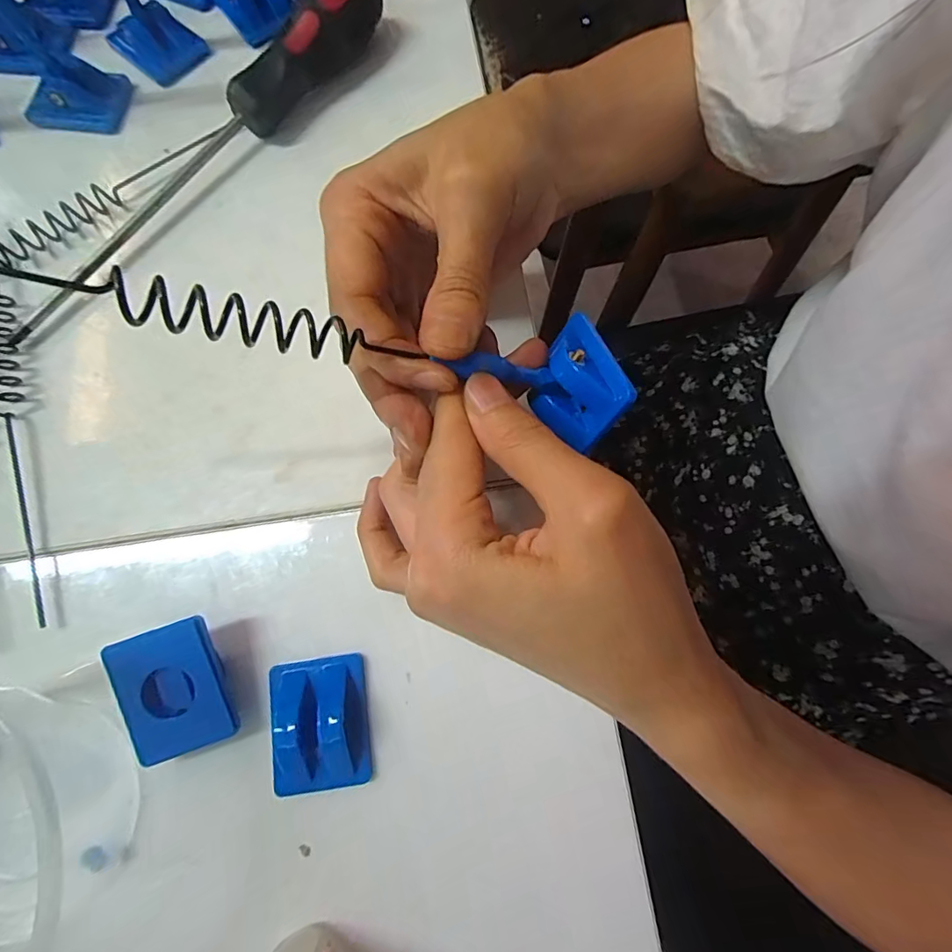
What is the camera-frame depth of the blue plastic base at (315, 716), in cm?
17.9
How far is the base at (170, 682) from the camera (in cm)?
17.5
